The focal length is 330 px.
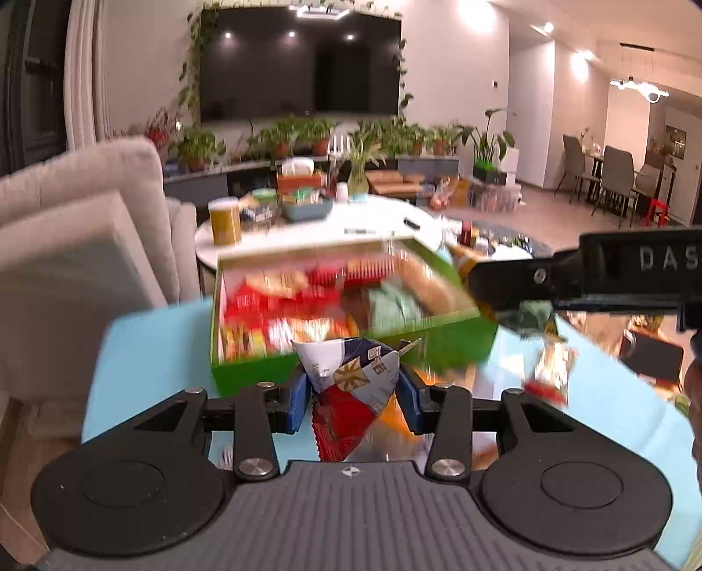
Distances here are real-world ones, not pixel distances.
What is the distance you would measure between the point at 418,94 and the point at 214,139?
1763 mm

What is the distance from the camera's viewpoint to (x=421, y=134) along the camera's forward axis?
2487 mm

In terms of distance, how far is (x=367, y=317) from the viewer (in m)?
0.336

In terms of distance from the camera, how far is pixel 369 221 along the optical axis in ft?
3.345

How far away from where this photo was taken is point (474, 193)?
2.619 metres

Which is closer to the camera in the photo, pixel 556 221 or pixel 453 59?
pixel 453 59

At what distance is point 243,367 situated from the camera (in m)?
0.238

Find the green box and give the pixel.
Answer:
(255,374)

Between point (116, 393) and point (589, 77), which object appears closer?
point (116, 393)

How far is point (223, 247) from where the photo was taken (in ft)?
2.733

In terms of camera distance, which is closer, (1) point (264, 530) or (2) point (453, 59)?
(1) point (264, 530)

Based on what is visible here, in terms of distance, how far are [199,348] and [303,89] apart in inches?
93.29

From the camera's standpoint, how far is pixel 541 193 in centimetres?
368.2

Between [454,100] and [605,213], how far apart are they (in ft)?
8.478

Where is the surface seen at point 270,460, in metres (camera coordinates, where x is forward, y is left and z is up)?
(0.063, 0.017, -0.036)

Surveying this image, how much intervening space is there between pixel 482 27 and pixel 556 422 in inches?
148.29

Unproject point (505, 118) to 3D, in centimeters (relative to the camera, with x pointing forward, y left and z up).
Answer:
(295.6, -170.3, 193.8)

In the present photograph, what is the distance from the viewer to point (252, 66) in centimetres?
185.7
